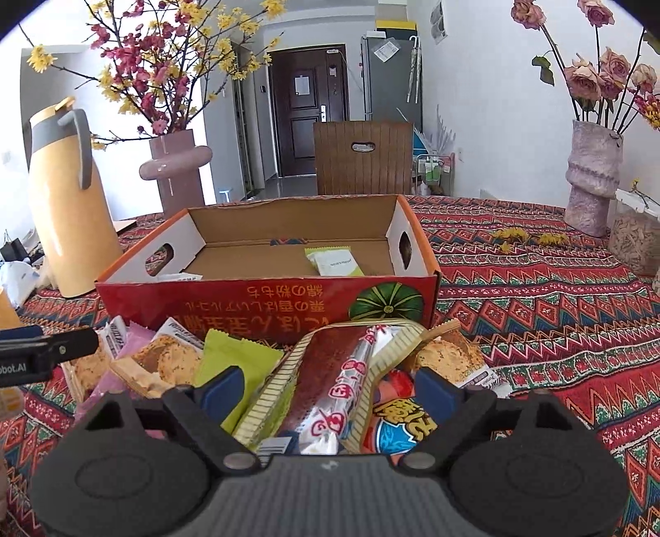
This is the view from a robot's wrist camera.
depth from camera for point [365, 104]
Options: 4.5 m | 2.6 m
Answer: 2.6 m
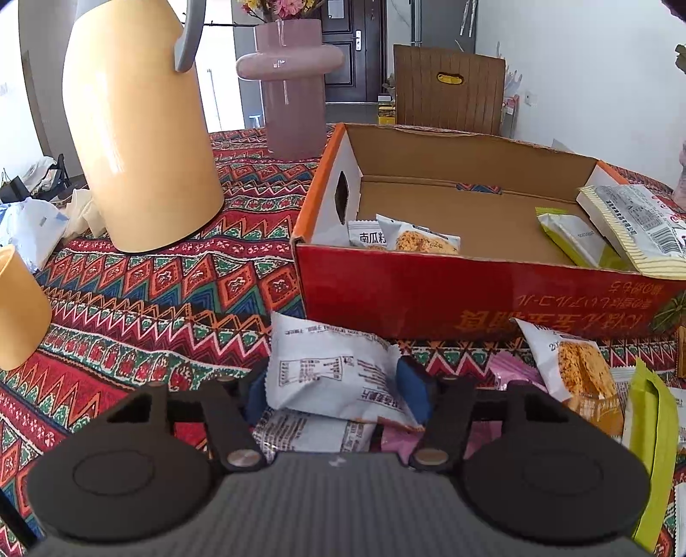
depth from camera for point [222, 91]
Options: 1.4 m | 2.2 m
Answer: 2.2 m
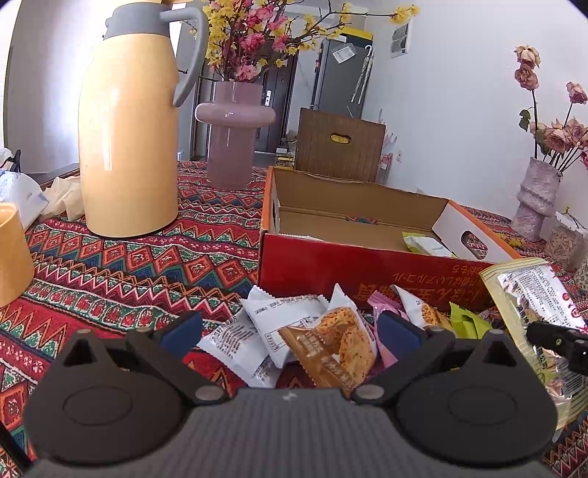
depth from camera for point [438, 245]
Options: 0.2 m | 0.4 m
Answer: 0.4 m
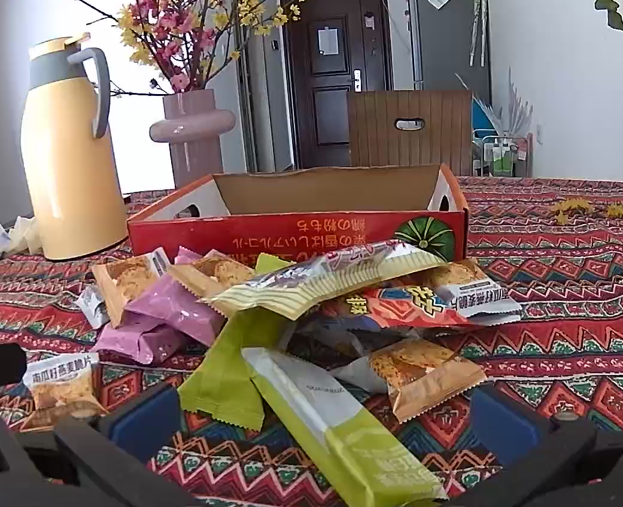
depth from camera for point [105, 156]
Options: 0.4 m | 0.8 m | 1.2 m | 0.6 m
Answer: 0.6 m
